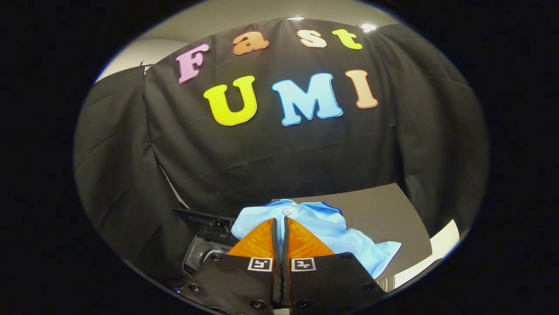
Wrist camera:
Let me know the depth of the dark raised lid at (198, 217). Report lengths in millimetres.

359

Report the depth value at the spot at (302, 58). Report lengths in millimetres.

588

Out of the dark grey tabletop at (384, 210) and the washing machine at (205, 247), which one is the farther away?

washing machine

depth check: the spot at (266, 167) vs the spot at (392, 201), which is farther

spot at (266, 167)

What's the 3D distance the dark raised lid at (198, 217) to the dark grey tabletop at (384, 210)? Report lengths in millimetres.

596

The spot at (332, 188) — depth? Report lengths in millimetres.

908

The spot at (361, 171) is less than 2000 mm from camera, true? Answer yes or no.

yes

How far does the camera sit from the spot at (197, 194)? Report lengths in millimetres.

816

